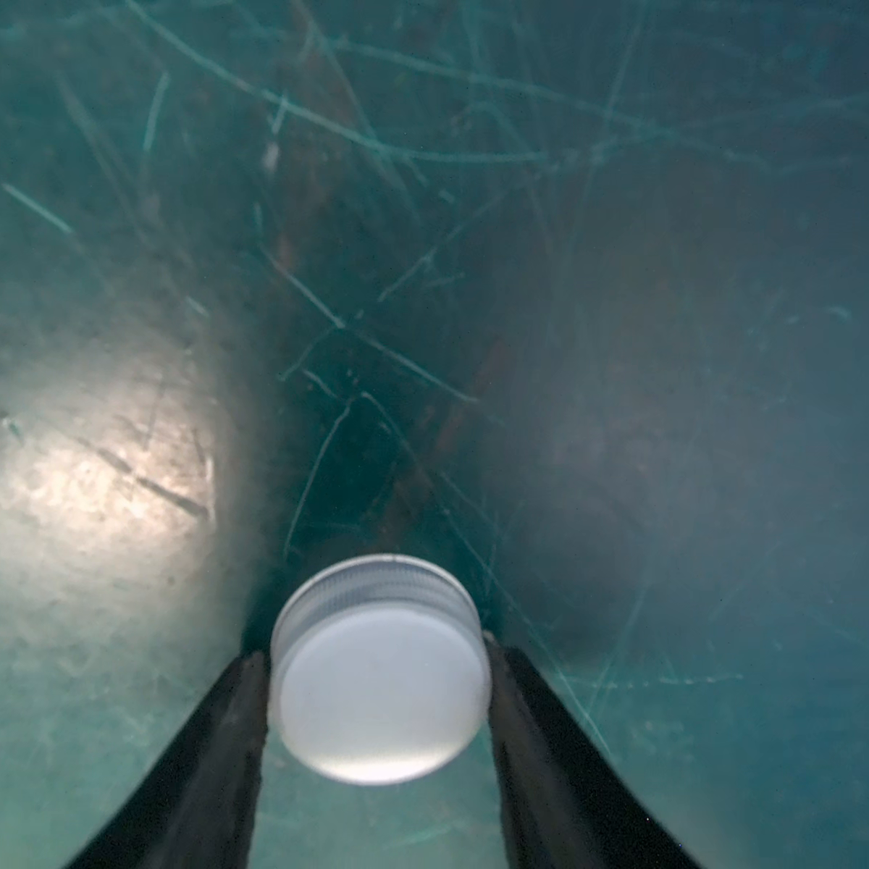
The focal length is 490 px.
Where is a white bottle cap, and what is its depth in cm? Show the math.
Pixel: (377, 653)
Opposite edges: (271, 669), (489, 669)
Apparent size = 489 - 271 = 218 px
Physical size ~ 3.7 cm
Depth = focal length * physical size / apparent size = 490 * 3.7 / 218 = 8.3 cm
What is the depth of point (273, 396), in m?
0.08
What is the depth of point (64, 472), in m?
0.08
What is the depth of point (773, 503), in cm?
9.5
